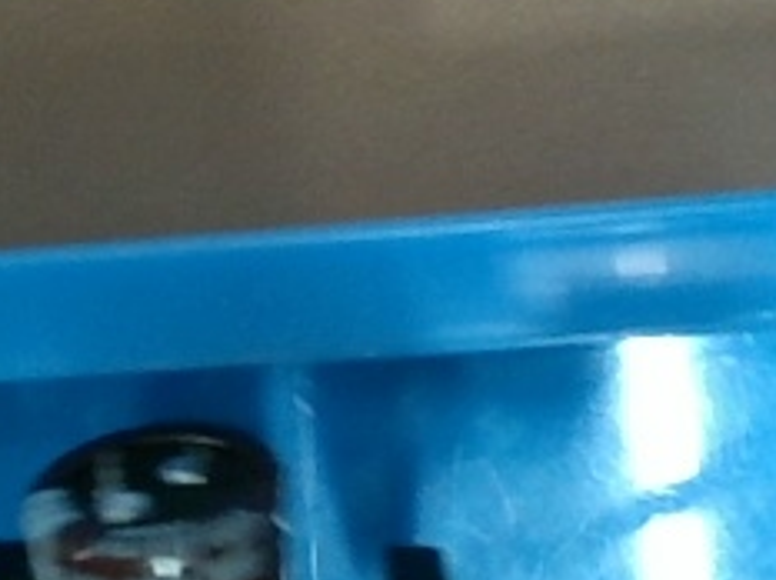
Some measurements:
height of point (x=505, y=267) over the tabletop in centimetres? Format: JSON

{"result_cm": 3.5}

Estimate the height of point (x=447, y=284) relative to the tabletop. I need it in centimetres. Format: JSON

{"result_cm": 3.5}

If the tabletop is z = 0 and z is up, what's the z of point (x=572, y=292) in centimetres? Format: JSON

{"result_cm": 3.5}

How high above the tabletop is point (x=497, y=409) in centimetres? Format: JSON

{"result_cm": 0.0}

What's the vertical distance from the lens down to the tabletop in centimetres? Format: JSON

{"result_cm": 14.8}

